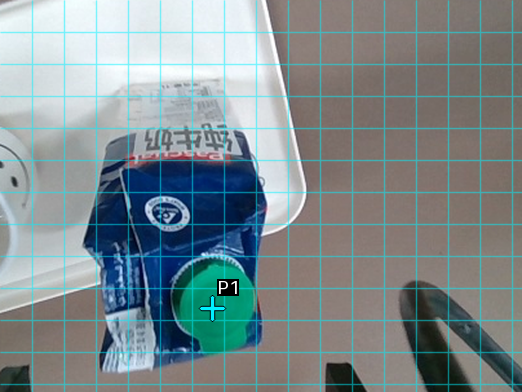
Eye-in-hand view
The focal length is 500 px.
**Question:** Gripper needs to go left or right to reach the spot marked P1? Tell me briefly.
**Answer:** Looks like right.

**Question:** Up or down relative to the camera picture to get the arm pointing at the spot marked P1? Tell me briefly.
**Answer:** Up from the camera's view.

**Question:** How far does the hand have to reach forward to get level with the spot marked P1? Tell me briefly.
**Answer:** Looks like 18 millimeters.

